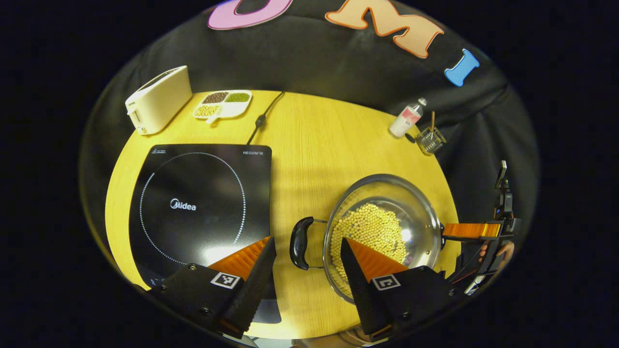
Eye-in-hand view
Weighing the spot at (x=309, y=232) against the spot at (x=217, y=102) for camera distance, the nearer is the spot at (x=309, y=232).
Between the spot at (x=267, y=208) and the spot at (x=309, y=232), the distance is 91 millimetres.
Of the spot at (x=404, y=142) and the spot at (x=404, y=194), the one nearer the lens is the spot at (x=404, y=194).
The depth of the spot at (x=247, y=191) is 205 millimetres.
